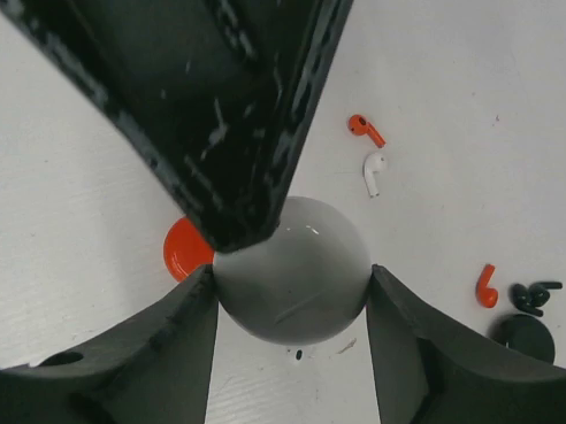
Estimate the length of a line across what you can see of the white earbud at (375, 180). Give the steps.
Real size ≈ 3.3 cm
Edge pixels: (375, 152), (375, 197)
Size in pixels = 197 - 152 = 45 px
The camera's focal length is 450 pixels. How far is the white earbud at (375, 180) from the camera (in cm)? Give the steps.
Depth = focal length * real size / size in pixels = 450 * 3.3 / 45 = 33.0 cm
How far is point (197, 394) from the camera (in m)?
0.113
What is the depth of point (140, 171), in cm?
29.0
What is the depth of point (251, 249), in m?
0.129
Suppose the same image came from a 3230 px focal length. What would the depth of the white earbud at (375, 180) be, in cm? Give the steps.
Depth = focal length * real size / size in pixels = 3230 * 3.3 / 45 = 236.9 cm
